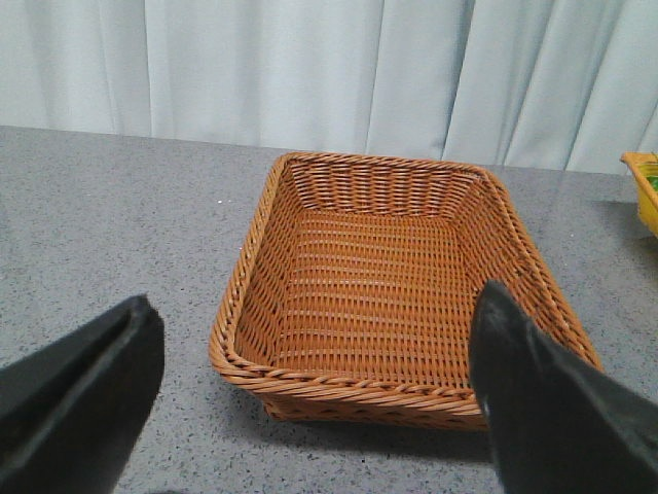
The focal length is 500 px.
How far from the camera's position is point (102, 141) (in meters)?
0.719

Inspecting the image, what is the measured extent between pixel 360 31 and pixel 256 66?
0.482 feet

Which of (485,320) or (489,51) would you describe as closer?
(485,320)

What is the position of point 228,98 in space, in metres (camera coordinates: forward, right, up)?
(0.707, -0.142, 0.176)

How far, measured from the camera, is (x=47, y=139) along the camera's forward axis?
70.8 centimetres

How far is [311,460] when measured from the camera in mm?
314

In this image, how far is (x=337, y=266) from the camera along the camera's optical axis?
1.575 ft

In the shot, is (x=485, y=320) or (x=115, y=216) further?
(x=115, y=216)

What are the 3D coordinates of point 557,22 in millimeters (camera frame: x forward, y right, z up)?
(647, 290, 257)

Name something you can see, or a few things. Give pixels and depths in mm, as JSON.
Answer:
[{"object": "brown wicker basket", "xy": [386, 387], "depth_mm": 286}]

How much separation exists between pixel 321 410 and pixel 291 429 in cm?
3.0

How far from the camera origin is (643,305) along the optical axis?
0.480 m

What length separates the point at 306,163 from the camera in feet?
1.824

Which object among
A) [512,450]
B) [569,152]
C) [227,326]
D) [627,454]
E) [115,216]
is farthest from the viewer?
[569,152]

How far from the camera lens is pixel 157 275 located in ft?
1.517

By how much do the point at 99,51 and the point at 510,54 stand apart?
54.2 centimetres

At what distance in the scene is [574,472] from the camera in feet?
0.242

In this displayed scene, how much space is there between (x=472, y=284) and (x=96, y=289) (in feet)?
1.097
